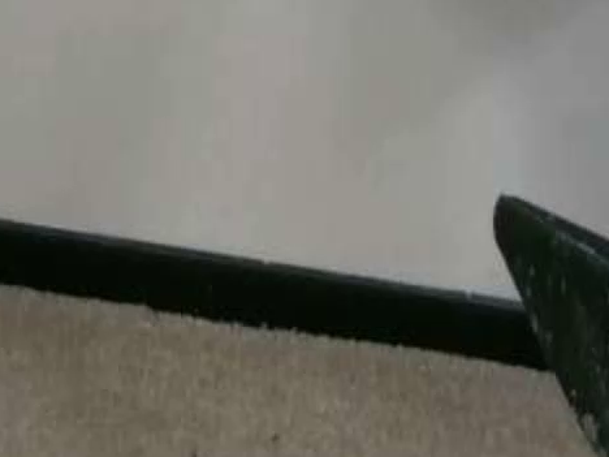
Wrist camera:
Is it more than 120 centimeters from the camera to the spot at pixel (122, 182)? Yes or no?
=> no
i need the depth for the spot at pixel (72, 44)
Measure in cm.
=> 48.9 centimeters
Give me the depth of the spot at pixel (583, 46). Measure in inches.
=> 21.9 inches
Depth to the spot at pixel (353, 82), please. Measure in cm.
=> 53.8 centimeters
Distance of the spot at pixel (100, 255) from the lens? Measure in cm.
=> 55.2 centimeters
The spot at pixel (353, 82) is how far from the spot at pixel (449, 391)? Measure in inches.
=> 9.0 inches
